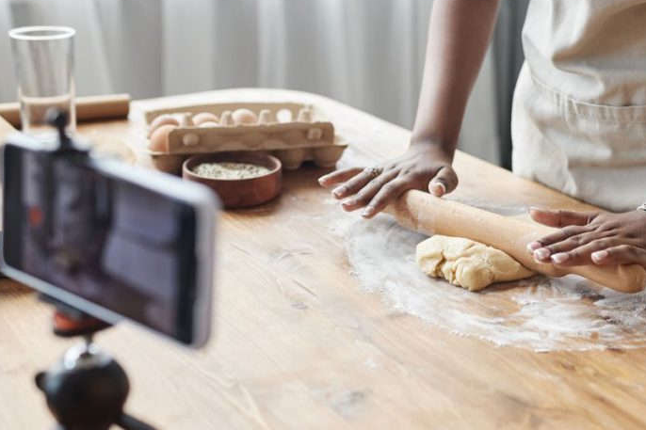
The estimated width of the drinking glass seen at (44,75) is 0.07 meters.
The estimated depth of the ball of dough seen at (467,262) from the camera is 1.61 meters.
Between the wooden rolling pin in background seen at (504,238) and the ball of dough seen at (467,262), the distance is 0.06 meters.
